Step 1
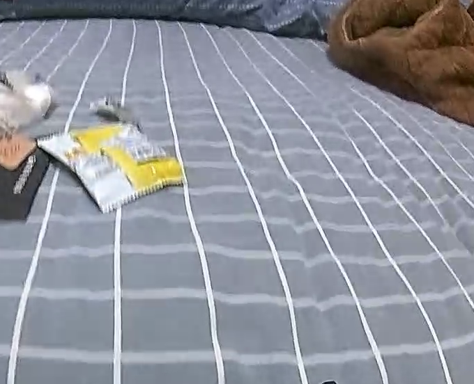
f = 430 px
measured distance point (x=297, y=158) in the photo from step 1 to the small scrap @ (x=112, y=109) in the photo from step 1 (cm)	18.3
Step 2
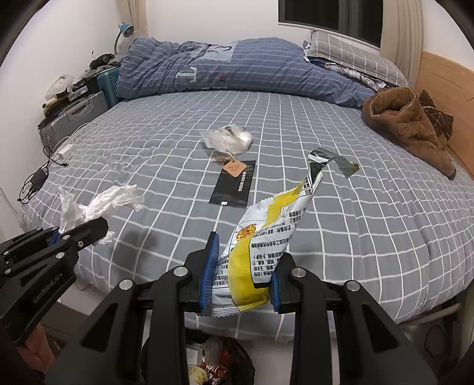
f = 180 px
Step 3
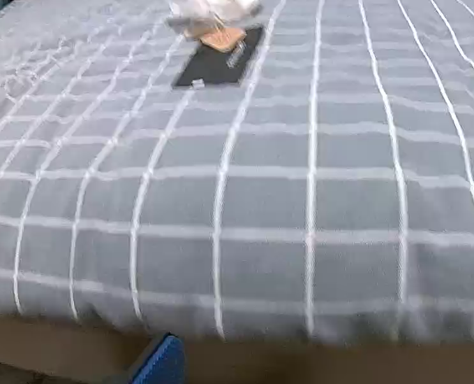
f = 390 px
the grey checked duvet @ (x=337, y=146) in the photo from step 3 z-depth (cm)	22.5
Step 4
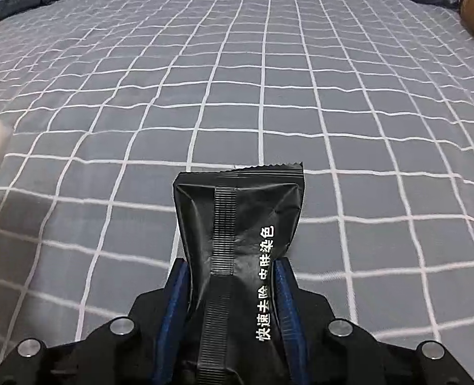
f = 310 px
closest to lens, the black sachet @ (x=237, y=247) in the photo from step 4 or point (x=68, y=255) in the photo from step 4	black sachet @ (x=237, y=247) in the photo from step 4
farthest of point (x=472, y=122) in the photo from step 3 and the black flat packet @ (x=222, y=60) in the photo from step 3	black flat packet @ (x=222, y=60) in the photo from step 3
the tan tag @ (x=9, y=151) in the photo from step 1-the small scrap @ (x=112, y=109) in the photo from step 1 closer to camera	tan tag
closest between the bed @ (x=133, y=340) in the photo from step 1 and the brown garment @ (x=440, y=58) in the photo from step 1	bed
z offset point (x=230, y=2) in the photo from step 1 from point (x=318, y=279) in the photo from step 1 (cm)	64.9
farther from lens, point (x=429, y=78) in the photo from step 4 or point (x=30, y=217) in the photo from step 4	point (x=429, y=78) in the photo from step 4
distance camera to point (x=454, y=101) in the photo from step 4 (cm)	27.4
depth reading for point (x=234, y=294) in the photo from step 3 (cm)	20.3
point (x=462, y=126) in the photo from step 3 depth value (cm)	23.3
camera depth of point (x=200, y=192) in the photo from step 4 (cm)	13.9
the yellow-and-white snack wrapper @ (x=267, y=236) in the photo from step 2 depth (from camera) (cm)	8.6
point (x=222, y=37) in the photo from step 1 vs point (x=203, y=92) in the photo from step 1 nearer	point (x=203, y=92) in the photo from step 1
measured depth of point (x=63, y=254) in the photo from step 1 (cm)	23.4
